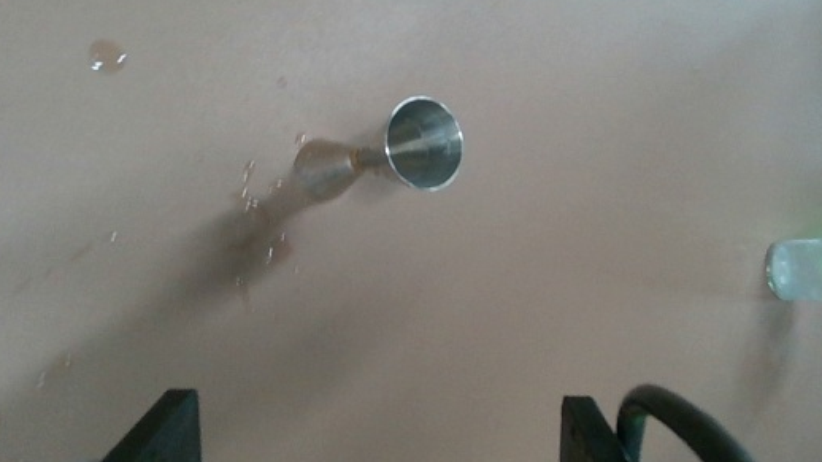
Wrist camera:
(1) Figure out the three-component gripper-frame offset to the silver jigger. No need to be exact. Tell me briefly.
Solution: Head 1 cm to the right, 7 cm up and 17 cm forward.
